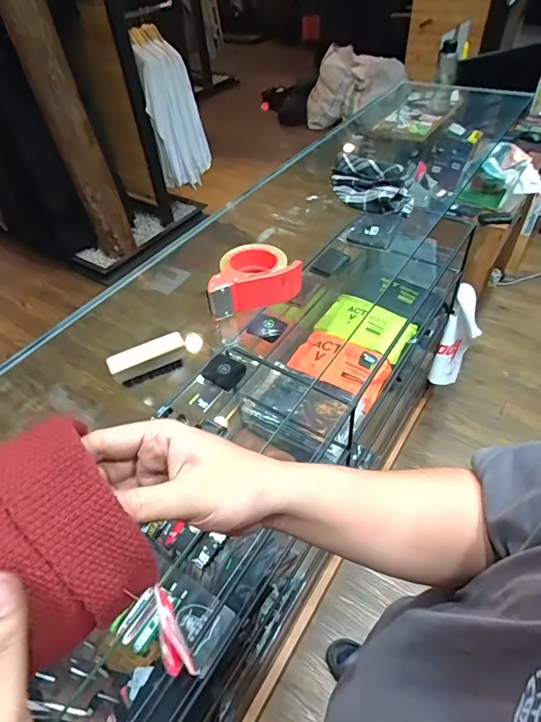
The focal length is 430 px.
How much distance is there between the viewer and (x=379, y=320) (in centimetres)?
153.7

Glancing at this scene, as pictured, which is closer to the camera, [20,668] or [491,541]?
[20,668]

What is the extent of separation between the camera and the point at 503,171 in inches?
62.89

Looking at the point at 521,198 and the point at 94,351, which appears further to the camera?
the point at 94,351

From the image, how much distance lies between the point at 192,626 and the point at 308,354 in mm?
858

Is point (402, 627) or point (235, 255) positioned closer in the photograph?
point (402, 627)

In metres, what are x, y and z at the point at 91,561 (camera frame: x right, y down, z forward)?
(-0.101, 0.113, 0.243)

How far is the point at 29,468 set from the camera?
0.807 feet

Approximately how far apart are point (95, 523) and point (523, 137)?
2.611 metres

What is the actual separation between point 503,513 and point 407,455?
5.372 ft

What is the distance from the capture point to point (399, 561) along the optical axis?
375 millimetres

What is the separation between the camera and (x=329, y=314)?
1.562 metres

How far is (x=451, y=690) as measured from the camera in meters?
0.298

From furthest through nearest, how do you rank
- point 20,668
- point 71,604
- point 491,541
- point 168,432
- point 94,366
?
point 94,366 → point 491,541 → point 168,432 → point 71,604 → point 20,668

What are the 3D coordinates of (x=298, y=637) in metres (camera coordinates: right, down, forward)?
(0.089, 0.877, 1.369)

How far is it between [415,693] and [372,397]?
1065 mm

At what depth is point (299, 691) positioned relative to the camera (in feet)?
4.386

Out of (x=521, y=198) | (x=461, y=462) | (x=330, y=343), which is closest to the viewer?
(x=330, y=343)

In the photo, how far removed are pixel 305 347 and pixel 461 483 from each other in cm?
107.6

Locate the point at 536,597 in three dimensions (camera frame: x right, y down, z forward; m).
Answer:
(0.174, 0.155, 0.283)

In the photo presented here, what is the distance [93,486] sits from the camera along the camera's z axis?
24.6 centimetres

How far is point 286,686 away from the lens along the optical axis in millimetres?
1343

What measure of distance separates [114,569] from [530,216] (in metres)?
2.790
